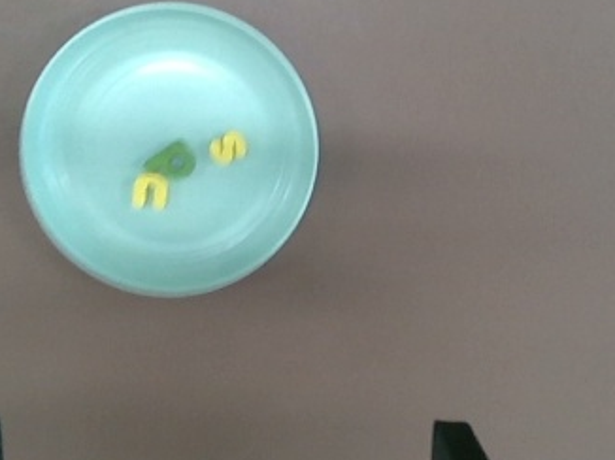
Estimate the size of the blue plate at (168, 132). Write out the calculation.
Real span ≈ 19.8 cm
Opposite edges: (21, 149), (317, 149)
Span in pixels = 317 - 21 = 296 px
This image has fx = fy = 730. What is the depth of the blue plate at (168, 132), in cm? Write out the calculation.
Distance = focal length * real span / span in pixels = 730 * 19.8 / 296 = 48.8 cm
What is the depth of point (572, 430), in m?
0.587
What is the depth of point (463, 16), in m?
0.518
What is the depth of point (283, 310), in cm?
54.6
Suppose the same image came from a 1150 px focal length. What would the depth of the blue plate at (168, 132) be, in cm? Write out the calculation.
Distance = focal length * real span / span in pixels = 1150 * 19.8 / 296 = 76.9 cm
